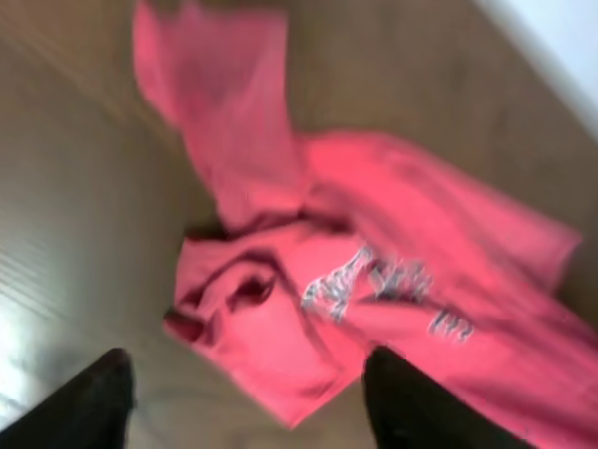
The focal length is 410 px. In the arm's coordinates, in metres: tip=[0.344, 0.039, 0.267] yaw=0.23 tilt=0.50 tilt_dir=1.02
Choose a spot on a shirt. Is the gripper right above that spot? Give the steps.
Shirt: at (348, 287)
Spot straight below the gripper: (133, 230)
Offset right in the image: about 0.204 m
Offset up in the image: about -0.060 m
Image right, in the arm's axes = (cos(yaw), sin(yaw)) = (cos(0.23), sin(0.23)) = (0.974, 0.228)
Image up, in the arm's axes = (-sin(yaw), cos(yaw)) = (-0.228, 0.974)
Move = offset right * image right + offset up * image up = 0.204 * (0.974, 0.228) + (-0.060) * (-0.228, 0.974) = (0.212, -0.012) m
Goal = tip + move = (0.344, 0.039) + (0.212, -0.012) = (0.556, 0.027) m
Distance to move = sqrt(0.212^2 + (-0.012)^2) = 0.212 m
Lined up (within 0.02 m)? 0.212 >= 0.02, so no
